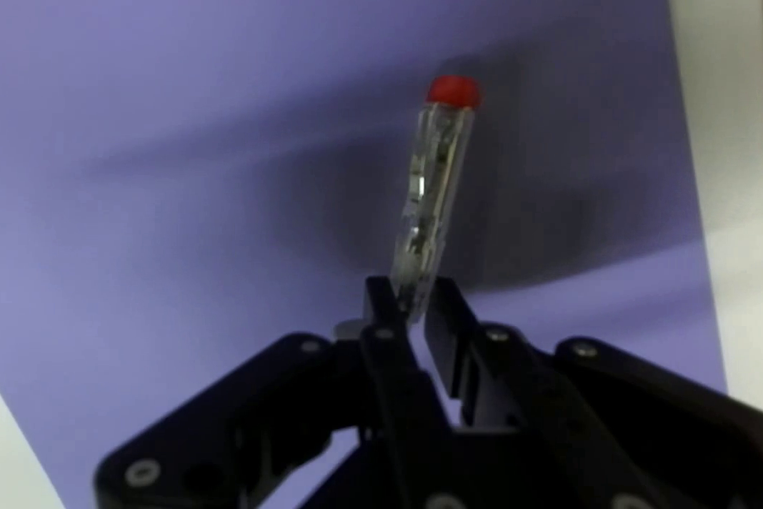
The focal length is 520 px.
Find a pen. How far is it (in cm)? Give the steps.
Location: (432, 186)
Endpoints: (407, 193), (453, 204)
Span in pixels = sqrt((453 - 407)**2 + (204 - 193)**2) = 47 px
Real span ~ 1.5 cm
Distance = focal length * real span / span in pixels = 520 * 1.5 / 47 = 16.6 cm
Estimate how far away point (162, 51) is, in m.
0.165
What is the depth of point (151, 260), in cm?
18.5
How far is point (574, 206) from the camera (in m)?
0.179
